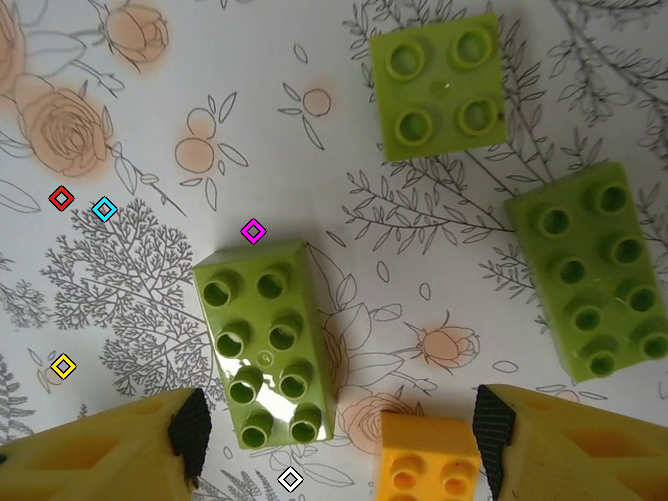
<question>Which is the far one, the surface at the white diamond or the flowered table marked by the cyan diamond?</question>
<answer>the surface at the white diamond</answer>
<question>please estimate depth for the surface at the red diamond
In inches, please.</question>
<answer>approximately 5in</answer>
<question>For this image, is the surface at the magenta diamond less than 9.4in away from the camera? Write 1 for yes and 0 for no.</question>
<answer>1</answer>
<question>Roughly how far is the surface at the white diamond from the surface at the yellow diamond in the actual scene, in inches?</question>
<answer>approximately 4in</answer>
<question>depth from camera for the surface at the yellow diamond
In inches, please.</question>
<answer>approximately 6in</answer>
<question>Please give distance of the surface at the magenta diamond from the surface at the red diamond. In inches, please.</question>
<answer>approximately 3in</answer>
